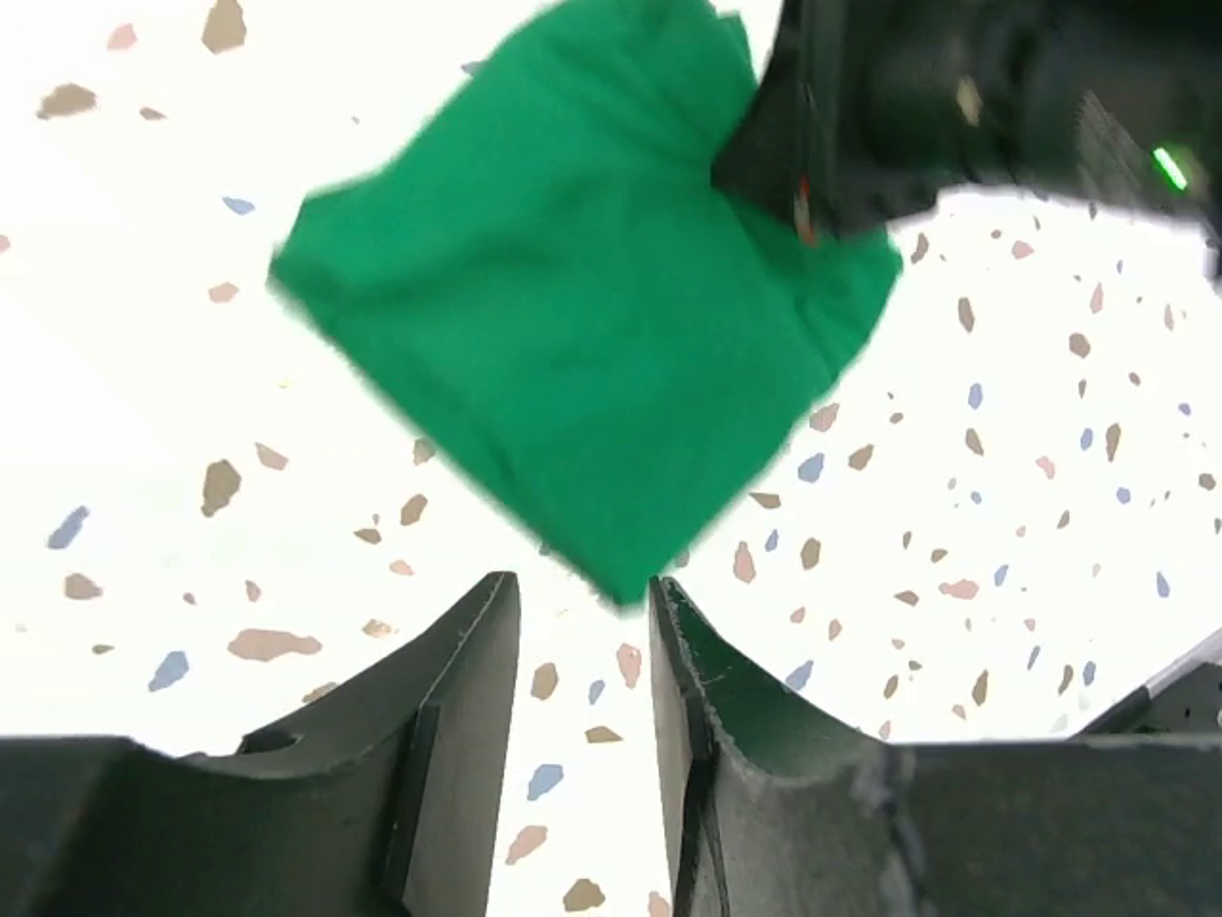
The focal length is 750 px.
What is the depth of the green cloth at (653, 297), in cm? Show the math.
Actual size ≈ 20.3 cm
Endpoints: (450, 99), (789, 430)
Size in pixels = √((789 − 450)² + (430 − 99)²) = 474 px
Distance from the camera = focal length × actual size ÷ size in pixels = 750 × 20.3 ÷ 474 = 32.1 cm
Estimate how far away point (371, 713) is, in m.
0.08
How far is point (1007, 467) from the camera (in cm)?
42.7
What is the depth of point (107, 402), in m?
0.25
